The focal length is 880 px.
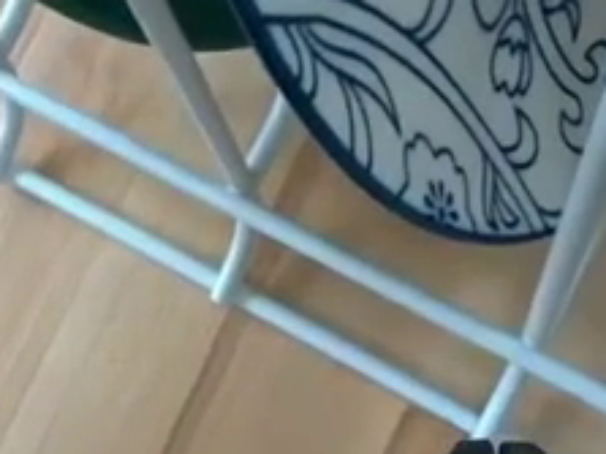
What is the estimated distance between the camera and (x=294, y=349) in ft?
0.70

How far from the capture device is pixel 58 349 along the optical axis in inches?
8.88

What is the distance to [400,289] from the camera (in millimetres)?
208

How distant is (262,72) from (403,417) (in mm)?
93

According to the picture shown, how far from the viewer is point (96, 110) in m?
0.24

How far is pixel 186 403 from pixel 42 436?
3.7 cm

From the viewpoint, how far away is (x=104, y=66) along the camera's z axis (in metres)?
0.24

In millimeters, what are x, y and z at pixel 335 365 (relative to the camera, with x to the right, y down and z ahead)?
(8, 33, 209)

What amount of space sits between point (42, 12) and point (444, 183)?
0.15m

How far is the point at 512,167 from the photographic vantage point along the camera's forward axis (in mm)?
151

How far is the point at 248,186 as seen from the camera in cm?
21.1

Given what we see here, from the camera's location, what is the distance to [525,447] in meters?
0.10

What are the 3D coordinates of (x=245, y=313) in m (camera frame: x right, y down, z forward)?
(-0.013, 0.021, 0.217)

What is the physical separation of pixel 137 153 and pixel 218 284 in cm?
4.0

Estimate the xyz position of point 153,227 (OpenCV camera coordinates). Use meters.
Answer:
(-0.036, 0.001, 0.228)

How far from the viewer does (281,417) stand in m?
0.21
